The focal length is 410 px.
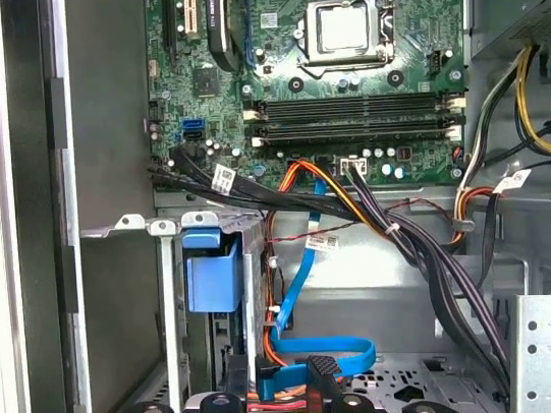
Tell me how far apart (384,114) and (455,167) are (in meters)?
0.068

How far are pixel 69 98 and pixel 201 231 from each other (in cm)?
8.6

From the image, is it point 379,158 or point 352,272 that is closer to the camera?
point 379,158

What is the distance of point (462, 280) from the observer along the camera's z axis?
239 mm

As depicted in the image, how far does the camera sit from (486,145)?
31.0 cm

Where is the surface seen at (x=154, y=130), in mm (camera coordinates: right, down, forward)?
(-98, -61, 324)

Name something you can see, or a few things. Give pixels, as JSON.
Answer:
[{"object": "blue ribbon cable", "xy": [327, 349]}]

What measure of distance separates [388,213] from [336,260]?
0.273 ft

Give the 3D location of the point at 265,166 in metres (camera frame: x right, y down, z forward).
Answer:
(-0.008, -0.032, 0.324)

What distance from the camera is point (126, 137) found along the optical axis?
284mm

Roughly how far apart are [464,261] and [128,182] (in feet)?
0.773

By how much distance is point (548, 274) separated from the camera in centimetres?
20.9

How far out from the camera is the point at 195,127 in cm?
32.2

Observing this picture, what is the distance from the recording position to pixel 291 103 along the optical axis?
31.5cm

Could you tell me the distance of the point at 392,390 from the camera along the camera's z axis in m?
0.297

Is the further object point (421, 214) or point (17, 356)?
point (17, 356)

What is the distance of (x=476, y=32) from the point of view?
1.019 ft

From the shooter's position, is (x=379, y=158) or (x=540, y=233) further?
(x=379, y=158)
